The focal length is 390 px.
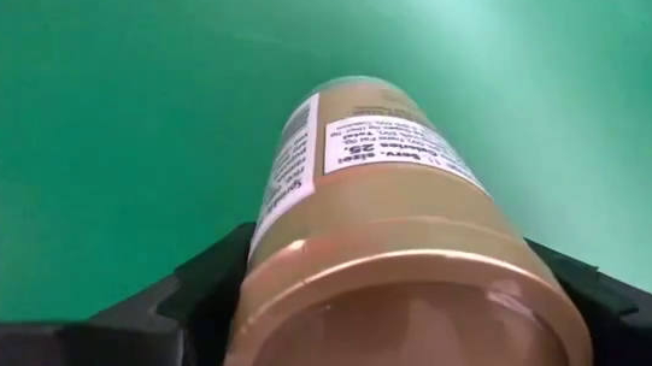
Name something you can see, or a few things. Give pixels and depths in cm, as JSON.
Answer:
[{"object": "tan-topped jar", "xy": [380, 243], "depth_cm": 5.9}]

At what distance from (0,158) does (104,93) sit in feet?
0.284

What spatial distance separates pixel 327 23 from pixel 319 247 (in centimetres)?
15.4

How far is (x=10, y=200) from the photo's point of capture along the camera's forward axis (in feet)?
0.819

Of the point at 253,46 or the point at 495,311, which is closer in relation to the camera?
the point at 495,311

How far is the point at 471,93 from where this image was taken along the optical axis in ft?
0.627

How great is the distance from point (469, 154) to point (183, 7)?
6.43 inches

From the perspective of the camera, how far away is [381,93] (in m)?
0.126

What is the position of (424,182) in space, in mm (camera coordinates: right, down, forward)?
(19, 0, 73)

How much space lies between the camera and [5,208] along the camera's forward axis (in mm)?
252

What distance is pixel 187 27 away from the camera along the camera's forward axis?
0.649ft

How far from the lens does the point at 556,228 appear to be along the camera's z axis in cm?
20.9

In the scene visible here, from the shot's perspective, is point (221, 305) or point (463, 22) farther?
point (463, 22)

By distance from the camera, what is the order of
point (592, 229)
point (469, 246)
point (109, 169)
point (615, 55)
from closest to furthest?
1. point (469, 246)
2. point (615, 55)
3. point (592, 229)
4. point (109, 169)

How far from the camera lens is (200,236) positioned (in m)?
0.240

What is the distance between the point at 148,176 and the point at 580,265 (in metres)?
0.218

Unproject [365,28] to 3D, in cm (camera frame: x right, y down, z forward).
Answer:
(1.9, -7.5, 18.7)

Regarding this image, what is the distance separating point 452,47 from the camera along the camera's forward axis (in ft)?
0.607
